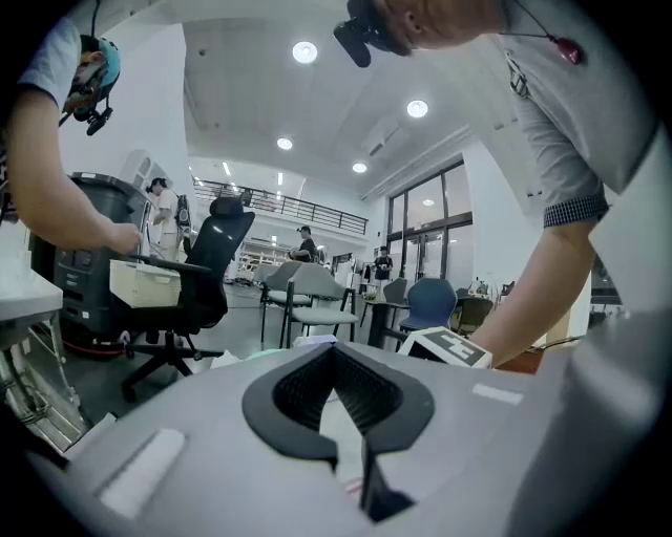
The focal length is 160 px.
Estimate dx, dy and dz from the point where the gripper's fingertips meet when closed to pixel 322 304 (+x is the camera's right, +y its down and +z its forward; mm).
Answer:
(-239, 949, 3834)

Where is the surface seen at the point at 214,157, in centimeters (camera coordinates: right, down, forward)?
(-498.1, -459.1, 503.0)

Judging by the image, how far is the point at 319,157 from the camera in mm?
5730

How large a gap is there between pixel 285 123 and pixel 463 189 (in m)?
5.941

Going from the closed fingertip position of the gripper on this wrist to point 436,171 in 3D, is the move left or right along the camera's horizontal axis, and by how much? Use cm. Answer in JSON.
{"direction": "right", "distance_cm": 335.2}

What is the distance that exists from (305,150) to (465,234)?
6.223 m

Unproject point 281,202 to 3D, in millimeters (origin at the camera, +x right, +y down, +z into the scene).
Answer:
(-2057, -2580, 6112)

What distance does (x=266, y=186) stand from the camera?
301.11 inches

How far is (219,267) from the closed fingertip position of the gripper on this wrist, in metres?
0.836

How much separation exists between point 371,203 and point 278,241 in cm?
481.4

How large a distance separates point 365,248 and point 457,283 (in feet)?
13.617

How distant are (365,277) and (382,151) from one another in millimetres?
4843

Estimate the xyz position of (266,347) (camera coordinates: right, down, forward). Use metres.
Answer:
(-0.596, 0.749, 1.281)

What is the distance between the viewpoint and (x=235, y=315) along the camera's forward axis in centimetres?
199.4

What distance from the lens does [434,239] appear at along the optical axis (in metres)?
4.292

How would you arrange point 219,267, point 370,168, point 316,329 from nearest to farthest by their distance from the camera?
point 219,267, point 316,329, point 370,168

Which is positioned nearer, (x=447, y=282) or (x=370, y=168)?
(x=447, y=282)

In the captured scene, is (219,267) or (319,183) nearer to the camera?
(219,267)

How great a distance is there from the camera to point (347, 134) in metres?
4.513

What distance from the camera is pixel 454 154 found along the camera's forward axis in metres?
3.264

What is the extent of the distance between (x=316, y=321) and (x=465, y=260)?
13.898ft

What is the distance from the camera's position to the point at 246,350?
1.143 meters

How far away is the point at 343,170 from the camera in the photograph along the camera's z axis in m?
6.289

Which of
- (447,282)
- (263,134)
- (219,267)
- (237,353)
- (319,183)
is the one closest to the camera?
(219,267)

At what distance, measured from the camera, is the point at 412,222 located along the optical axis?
16.857ft

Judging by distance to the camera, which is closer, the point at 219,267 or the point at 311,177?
the point at 219,267

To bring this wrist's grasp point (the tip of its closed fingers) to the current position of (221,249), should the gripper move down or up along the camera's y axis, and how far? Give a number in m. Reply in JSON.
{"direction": "up", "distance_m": 0.143}
